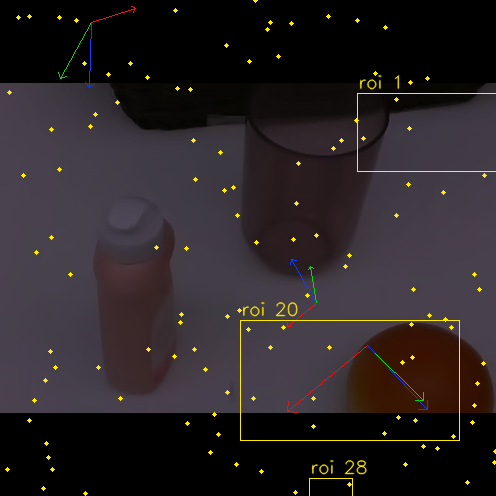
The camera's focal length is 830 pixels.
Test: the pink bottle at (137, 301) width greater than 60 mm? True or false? False.
